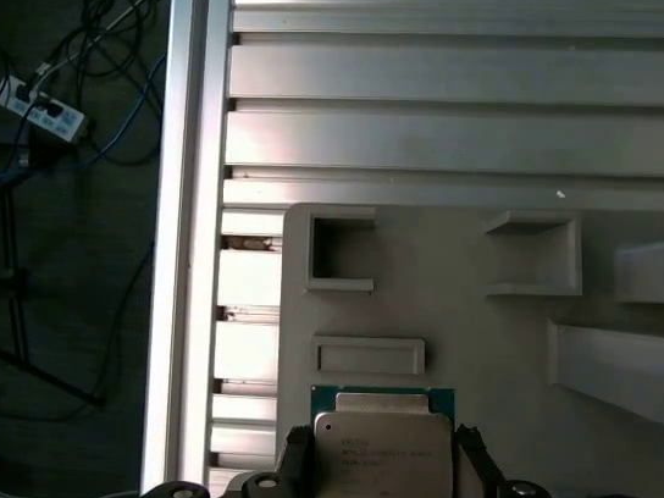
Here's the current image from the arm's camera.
Tell me how far into the scene the grey holder plate at (468, 320) sits, measured from the camera.
A. 52.7 centimetres
B. 25.6 centimetres
Answer: B. 25.6 centimetres
Order pixel (575, 291) and pixel (602, 26) by distance to the camera: which is closest?
A. pixel (575, 291)
B. pixel (602, 26)
Answer: A. pixel (575, 291)
Need depth of pixel (564, 416) from the camera.
A. 25.1 centimetres
B. 52.8 centimetres
Answer: A. 25.1 centimetres
Identify the one closer to the camera: pixel (244, 326) or pixel (5, 264).
A. pixel (5, 264)
B. pixel (244, 326)
Answer: B. pixel (244, 326)
